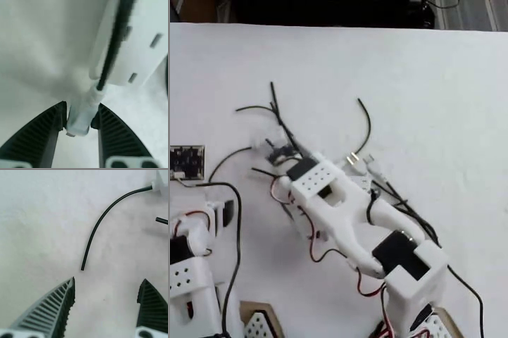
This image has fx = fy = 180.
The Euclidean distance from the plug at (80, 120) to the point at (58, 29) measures 0.054 m.
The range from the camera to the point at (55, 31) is 0.095 m.
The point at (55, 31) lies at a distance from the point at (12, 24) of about 0.023 m.
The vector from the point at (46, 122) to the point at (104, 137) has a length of 0.036 m.
